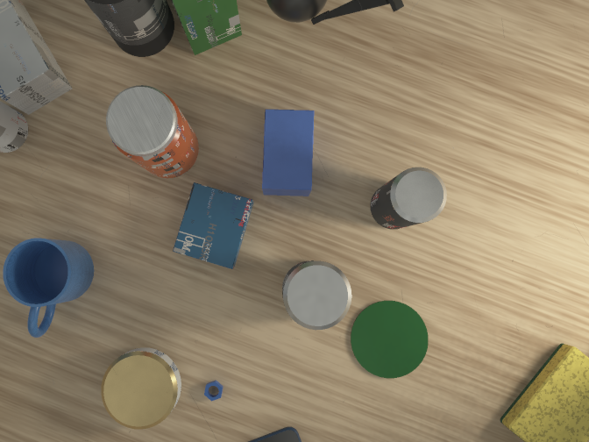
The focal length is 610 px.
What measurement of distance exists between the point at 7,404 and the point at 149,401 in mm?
177

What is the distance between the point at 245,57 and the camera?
720 mm

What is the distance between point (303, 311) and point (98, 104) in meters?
0.354

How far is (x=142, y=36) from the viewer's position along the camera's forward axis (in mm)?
657

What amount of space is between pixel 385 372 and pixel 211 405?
0.201m

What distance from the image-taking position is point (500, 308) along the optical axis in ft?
2.329

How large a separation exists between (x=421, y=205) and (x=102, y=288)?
374 mm

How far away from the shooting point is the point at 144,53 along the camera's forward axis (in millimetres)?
704

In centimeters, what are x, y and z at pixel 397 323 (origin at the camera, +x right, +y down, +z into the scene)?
(11.7, 11.6, 70.1)

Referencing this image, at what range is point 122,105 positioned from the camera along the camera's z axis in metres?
0.559

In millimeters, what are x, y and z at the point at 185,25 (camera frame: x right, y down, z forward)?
(-114, -203, 629)

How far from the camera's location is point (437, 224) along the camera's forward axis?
71.4cm

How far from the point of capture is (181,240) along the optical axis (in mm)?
674

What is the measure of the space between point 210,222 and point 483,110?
1.122ft

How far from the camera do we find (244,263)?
70.5 cm

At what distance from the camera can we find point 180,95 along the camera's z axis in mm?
715

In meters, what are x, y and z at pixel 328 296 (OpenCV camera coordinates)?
(0.032, 0.072, 0.584)

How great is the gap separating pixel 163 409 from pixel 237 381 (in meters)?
0.089
